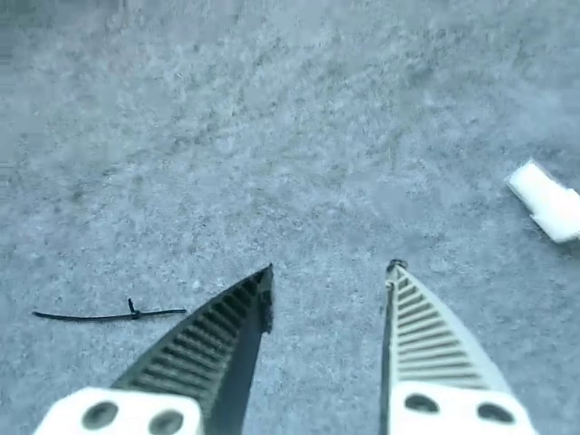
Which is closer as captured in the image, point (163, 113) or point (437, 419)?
point (437, 419)

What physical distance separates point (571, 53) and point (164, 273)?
25.3 cm

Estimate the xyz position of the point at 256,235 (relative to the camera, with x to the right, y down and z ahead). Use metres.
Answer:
(-0.019, 0.010, 0.242)

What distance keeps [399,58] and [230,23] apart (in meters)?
0.099

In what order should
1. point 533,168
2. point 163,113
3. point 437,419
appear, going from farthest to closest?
point 163,113 → point 533,168 → point 437,419

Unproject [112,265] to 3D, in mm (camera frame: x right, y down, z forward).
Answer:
(-113, 30, 264)

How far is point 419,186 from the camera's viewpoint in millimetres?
222

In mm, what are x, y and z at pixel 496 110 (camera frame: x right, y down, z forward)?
(107, -56, 212)

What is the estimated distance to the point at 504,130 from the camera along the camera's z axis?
0.211 m

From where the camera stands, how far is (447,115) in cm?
21.7

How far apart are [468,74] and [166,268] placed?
0.205 meters

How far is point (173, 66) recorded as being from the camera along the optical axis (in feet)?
0.812

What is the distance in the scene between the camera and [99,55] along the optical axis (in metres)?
0.258

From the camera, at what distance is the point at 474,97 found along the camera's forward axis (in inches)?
8.41

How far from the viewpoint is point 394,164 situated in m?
0.224

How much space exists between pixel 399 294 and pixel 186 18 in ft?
0.703

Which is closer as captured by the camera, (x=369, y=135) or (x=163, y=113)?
(x=369, y=135)

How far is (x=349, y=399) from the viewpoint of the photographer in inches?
9.28

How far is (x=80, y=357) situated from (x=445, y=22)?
300 mm

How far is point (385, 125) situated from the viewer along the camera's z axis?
0.224 m

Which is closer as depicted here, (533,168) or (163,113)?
(533,168)

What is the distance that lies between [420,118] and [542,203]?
0.074 m

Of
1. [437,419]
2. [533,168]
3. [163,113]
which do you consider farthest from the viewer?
[163,113]
